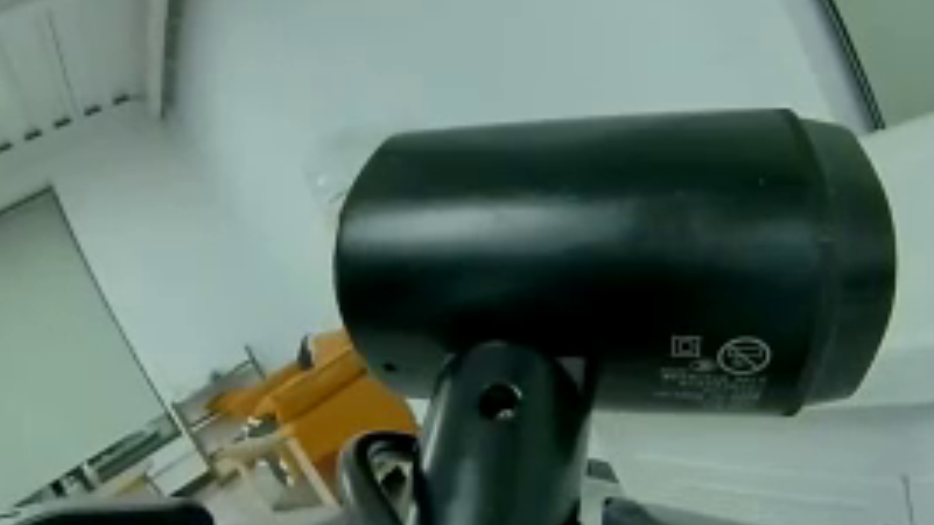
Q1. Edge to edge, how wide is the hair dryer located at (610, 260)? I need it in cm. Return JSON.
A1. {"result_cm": 7}

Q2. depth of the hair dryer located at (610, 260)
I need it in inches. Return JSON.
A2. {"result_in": 4}

